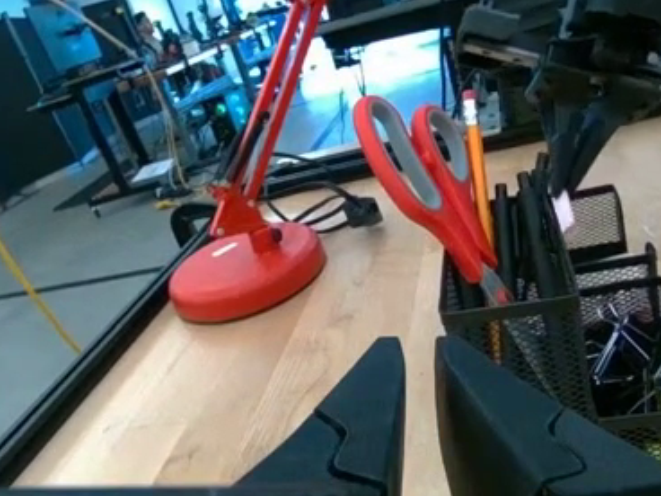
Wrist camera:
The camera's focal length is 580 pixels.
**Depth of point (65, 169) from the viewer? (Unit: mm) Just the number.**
5240

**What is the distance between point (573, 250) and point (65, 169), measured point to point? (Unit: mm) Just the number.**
5486

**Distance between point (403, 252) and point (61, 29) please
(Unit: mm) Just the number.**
4294

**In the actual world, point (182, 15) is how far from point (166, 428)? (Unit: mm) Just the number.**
4820

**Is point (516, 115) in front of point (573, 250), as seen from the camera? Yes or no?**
no

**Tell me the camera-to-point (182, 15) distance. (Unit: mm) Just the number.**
4664

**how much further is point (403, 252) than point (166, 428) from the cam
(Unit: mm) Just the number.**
120

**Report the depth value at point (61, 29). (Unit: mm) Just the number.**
4061

